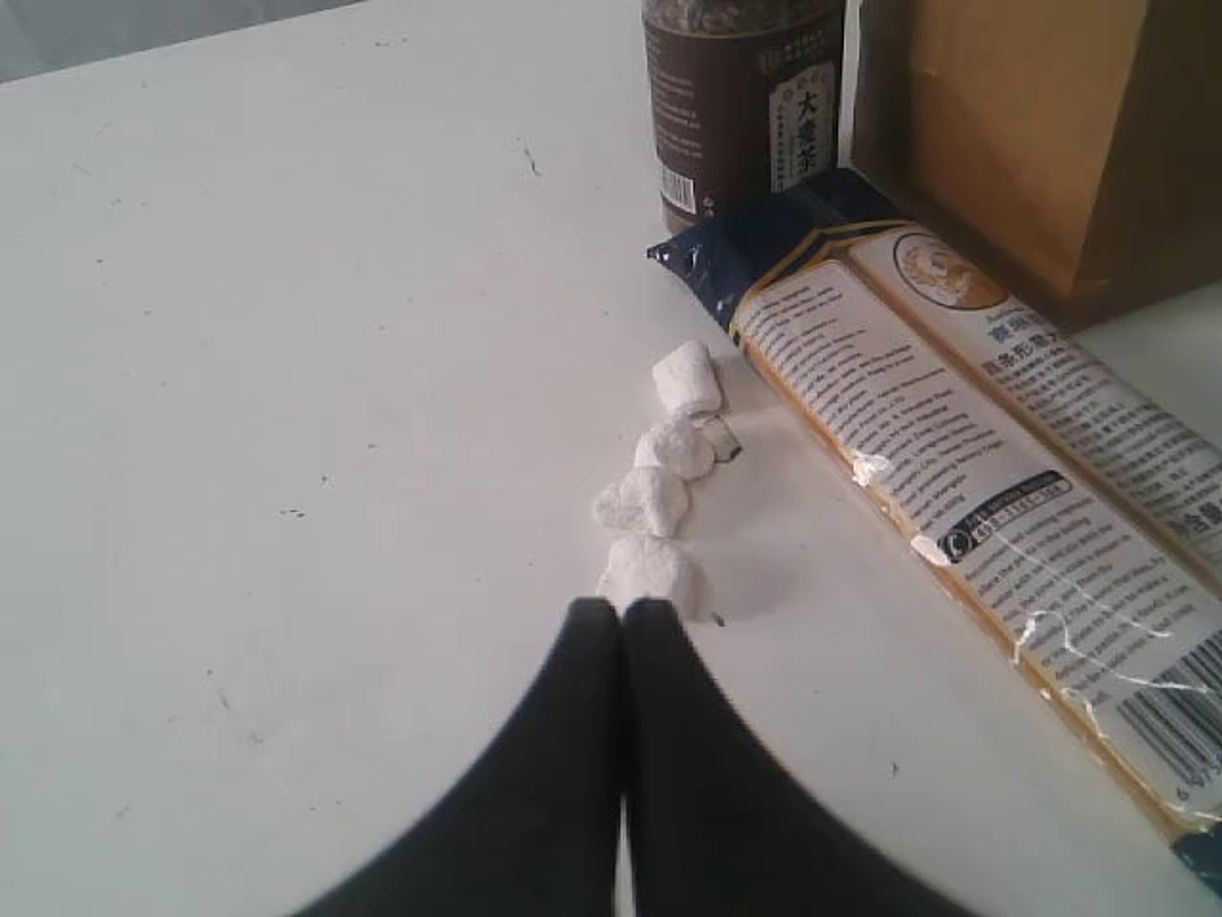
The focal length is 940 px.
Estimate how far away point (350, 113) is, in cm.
52.7
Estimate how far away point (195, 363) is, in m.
0.38
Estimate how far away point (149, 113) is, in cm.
55.9
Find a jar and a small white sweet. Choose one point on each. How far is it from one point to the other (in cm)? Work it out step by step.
Jar: pixel (745, 71), depth ≈ 32.8 cm
Small white sweet: pixel (646, 501), depth ≈ 28.7 cm
Difference across the image ≈ 15.0 cm
Depth difference = 32.8 − 28.7 = 4.1 cm
Distance = √(difference across the image² + depth difference²) = √(15.0² + 4.1²) = 15.6 cm
